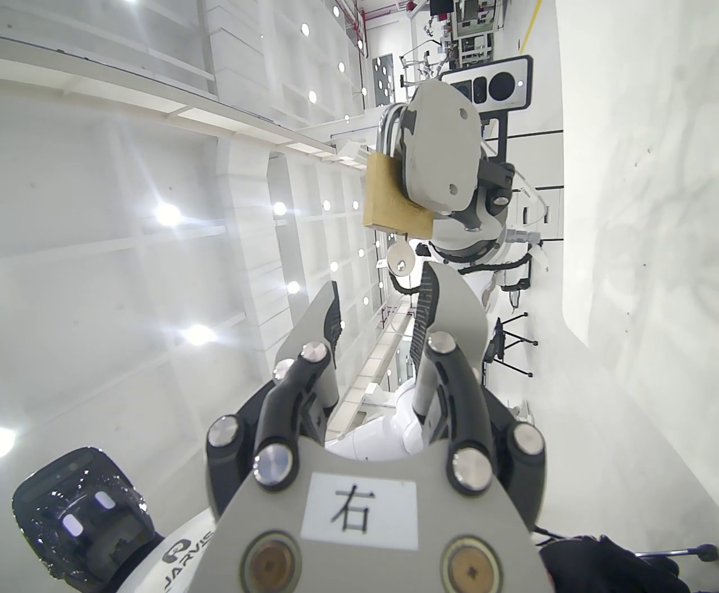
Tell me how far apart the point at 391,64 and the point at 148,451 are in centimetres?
871.2

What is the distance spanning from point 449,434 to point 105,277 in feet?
12.064

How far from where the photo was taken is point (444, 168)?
140 mm

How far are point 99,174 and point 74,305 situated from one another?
1331 millimetres

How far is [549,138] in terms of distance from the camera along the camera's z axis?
1848 millimetres

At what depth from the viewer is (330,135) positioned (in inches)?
208.42

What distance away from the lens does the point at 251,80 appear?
3958mm

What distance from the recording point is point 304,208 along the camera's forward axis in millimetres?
5204

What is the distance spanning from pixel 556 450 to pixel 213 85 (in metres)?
5.796

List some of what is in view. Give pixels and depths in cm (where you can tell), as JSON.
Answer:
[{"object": "brass padlock", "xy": [394, 196], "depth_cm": 14.9}, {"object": "silver key", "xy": [401, 259]}]

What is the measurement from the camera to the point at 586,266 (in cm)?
40.1

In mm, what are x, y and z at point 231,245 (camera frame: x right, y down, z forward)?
(-1894, -514, 3859)

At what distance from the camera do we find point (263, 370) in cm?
438.5

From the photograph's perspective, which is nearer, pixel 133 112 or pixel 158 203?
pixel 133 112

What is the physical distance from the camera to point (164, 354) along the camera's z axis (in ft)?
10.103

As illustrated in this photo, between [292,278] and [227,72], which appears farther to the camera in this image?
[292,278]

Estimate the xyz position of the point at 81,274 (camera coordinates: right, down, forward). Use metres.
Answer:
(-2.716, -0.053, 2.406)

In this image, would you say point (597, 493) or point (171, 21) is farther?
point (171, 21)
